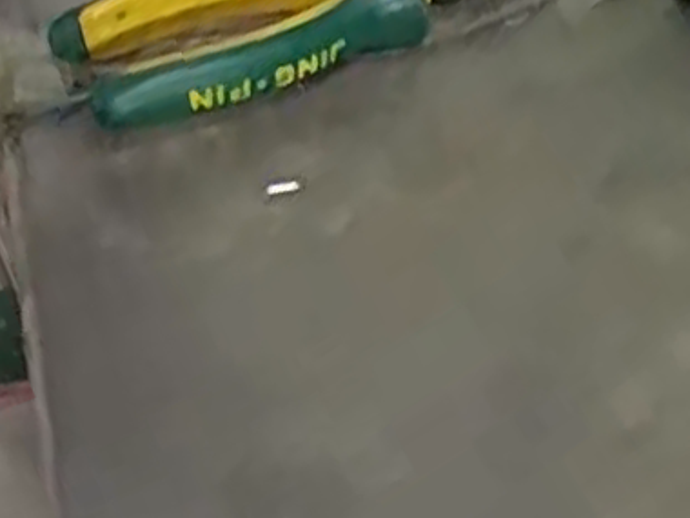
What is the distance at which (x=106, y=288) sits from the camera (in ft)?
1.04

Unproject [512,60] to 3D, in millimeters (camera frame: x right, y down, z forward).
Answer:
(54, -63, 370)

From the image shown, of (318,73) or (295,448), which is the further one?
(318,73)

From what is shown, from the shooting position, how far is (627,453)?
0.956 ft

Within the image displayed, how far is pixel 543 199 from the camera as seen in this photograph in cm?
34.0

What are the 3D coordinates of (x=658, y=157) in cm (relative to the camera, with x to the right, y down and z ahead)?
(9.5, -3.1, 35.0)

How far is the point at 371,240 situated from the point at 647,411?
90mm

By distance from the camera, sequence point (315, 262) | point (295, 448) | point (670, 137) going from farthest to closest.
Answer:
point (670, 137) → point (315, 262) → point (295, 448)

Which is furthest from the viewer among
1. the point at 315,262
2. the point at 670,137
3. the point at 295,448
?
the point at 670,137

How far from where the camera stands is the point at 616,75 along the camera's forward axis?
36.8cm

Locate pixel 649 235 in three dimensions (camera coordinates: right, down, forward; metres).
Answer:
(0.089, -0.007, 0.333)

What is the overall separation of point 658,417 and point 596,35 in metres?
0.14

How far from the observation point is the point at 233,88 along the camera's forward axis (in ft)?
1.10

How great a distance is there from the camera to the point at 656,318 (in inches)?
12.44

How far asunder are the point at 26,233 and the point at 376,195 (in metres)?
0.10

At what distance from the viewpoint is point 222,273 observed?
12.42 inches

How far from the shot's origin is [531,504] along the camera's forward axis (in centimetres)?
28.1

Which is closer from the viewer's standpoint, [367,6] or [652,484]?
[652,484]

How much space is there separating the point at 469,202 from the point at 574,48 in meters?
0.07

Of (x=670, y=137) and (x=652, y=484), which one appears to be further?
(x=670, y=137)

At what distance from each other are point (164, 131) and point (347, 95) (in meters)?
0.06

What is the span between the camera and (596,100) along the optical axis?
1.186ft
